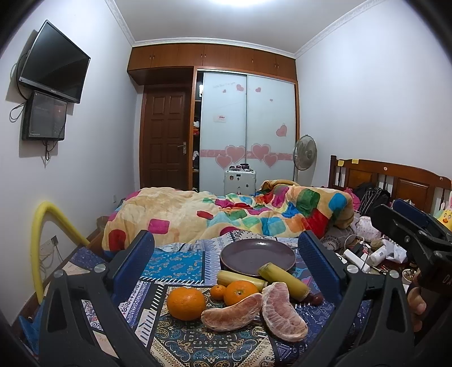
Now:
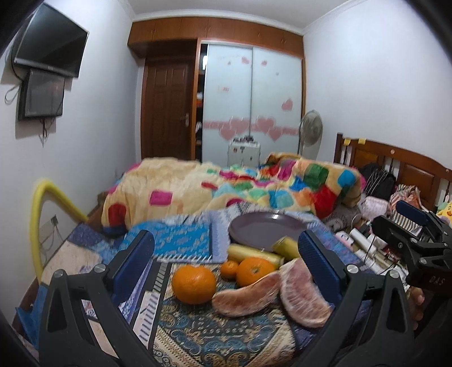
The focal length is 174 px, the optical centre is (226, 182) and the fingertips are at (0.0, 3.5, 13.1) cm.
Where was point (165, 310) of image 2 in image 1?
[161, 325]
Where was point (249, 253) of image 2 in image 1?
[236, 278]
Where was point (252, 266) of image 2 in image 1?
[237, 288]
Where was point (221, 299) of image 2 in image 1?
[208, 316]
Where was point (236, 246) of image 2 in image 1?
[226, 271]
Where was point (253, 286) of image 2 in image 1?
[236, 306]
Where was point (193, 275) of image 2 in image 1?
[185, 295]
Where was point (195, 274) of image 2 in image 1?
[187, 294]
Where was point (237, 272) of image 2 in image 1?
[224, 293]
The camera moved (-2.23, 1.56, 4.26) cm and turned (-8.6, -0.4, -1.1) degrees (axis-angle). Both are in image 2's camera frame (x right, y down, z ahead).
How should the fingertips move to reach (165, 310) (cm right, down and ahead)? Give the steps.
Same point in image 1: (161, 325)
Lens distortion: too large to triangulate
Depth ≈ 19.0 cm
Right of the camera ≈ -8.8 cm
Down from the camera ≈ 18.7 cm
From the fingertips = (right, down, depth) - fingertips = (-8.8, 18.7, 19.0) - (0.0, 3.5, 13.1) = (-8.8, 15.2, 5.9) cm
Between the fingers? no
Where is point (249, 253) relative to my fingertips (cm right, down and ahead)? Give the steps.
Same point in image 1: (236, 278)
Lens distortion: large, but it mostly cancels out here
With the camera's turn undone = (236, 278) rotated by (8.6, 0.4, 1.1) degrees = (235, 247)
Parallax in x = 235 - 249 = -14 px
Pixels from centre = 235 - 226 = 9 px
Depth = (focal length · move right - pixels from centre · move ahead) / parallax = (174 · (-2.23) - 9 · 4.26) / (-14) = (-388.02 - 38.34) / (-14) = -426.36 / (-14) = 30.5 cm
Right of the camera ≈ 4.2 cm
Down from the camera ≈ 13.4 cm
From the fingertips = (right, down, depth) - fingertips = (4.2, 13.4, 30.5) - (0.0, 3.5, 13.1) = (4.2, 9.9, 17.4) cm
Between the fingers? no
